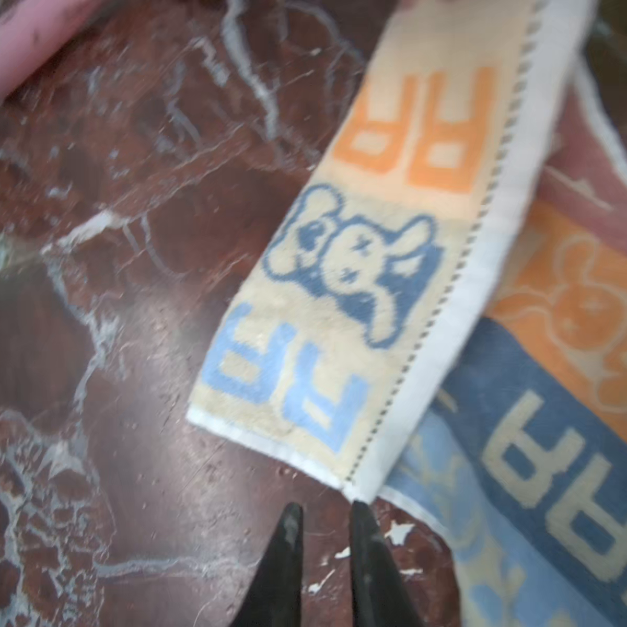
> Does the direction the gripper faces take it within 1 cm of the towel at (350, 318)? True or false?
False.
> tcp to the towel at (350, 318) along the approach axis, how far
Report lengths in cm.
8.1 cm.
